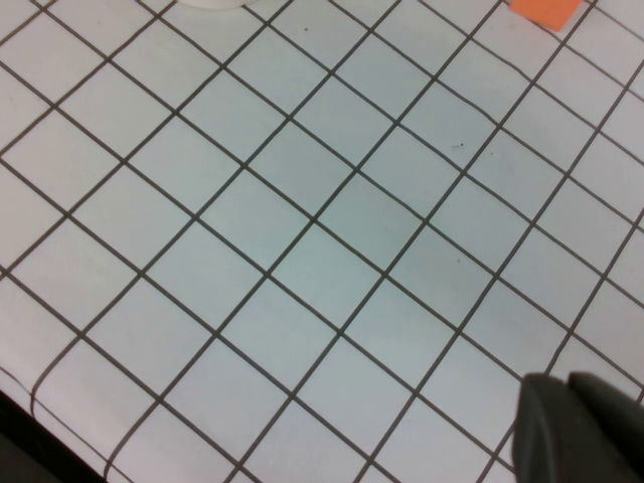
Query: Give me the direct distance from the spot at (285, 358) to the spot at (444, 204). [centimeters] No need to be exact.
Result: 12
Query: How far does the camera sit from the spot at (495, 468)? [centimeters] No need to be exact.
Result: 30
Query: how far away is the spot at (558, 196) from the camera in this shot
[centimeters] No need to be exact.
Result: 36
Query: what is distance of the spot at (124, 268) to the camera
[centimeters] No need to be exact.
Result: 31
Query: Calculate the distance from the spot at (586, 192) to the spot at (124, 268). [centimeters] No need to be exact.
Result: 26
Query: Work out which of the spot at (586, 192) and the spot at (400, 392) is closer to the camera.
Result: spot at (400, 392)
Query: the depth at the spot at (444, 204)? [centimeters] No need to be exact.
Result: 34
